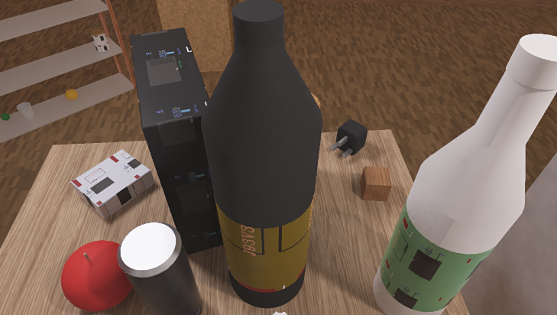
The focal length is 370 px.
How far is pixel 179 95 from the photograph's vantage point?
0.335m

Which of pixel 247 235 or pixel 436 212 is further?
pixel 247 235

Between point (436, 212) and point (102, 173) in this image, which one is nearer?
point (436, 212)

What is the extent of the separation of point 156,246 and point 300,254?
13.3 centimetres

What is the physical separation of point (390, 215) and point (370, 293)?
0.117 metres

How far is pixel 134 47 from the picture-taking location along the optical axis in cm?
39.5

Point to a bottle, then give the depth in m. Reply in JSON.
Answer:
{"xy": [263, 158], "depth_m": 0.239}

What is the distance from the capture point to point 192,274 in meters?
0.352

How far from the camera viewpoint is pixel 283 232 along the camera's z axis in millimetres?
304

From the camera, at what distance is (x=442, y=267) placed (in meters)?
0.305

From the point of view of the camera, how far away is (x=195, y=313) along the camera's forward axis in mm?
377

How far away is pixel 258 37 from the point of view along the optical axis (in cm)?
21.0

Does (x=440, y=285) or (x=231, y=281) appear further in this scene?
(x=231, y=281)

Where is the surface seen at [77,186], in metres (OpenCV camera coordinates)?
(-0.268, 0.038, 0.489)

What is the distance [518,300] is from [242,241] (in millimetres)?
793

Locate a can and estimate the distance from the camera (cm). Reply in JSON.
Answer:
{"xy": [161, 275], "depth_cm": 29.7}

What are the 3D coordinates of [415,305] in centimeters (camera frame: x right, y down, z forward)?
(13.2, 14.3, 35.8)

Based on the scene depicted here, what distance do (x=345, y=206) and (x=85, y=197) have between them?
34.6 cm

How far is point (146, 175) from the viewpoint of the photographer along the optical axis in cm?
50.8
